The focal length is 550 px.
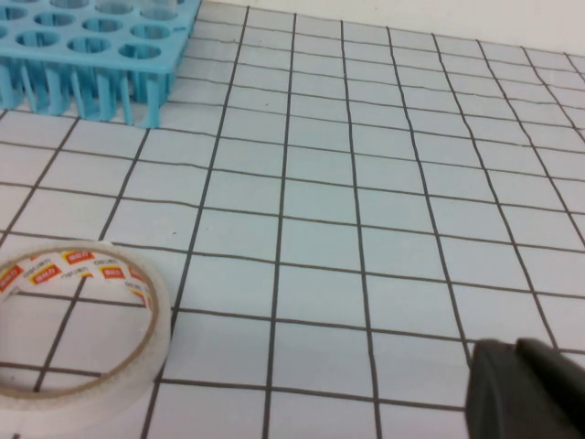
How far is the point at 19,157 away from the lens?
14.01 inches

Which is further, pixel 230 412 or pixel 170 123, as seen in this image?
pixel 170 123

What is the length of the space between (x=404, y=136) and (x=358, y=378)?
0.756ft

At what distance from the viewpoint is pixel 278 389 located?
254 mm

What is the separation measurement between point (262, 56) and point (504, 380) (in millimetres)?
452

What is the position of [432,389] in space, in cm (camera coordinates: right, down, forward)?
(7.0, 7.8, 26.4)

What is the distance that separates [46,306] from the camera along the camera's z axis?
0.27 meters

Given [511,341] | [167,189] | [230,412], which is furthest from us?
[167,189]

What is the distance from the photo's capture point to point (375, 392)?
10.17 inches

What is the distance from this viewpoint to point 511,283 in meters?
0.33

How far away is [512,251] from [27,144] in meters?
0.32

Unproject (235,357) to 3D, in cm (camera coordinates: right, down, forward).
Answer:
(-2.4, 6.3, 26.3)

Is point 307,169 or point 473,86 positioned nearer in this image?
point 307,169

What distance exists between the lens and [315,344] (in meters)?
0.28

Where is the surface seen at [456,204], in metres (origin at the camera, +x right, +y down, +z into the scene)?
(0.116, -0.015, 0.377)

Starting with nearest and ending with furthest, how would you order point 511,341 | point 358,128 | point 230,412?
point 230,412
point 511,341
point 358,128

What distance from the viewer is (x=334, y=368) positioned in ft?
0.87

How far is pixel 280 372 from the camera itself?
260 mm

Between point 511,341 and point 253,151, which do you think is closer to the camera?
point 511,341

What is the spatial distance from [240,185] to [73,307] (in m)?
0.14

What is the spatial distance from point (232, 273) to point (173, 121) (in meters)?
0.16

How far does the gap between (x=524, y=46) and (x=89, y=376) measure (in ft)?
1.81

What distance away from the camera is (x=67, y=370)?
0.813 ft
